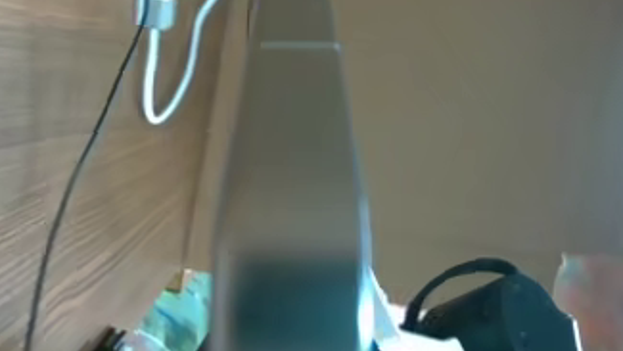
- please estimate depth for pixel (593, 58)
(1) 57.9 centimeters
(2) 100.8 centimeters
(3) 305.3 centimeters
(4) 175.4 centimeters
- 2
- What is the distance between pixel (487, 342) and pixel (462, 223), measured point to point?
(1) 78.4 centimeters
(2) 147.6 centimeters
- 1
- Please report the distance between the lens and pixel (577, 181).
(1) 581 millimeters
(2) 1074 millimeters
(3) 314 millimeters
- 2
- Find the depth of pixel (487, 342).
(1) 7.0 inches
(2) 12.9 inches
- 2
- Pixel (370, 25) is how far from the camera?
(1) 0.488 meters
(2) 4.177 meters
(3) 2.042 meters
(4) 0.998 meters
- 4
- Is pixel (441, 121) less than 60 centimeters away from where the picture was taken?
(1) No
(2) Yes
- 1
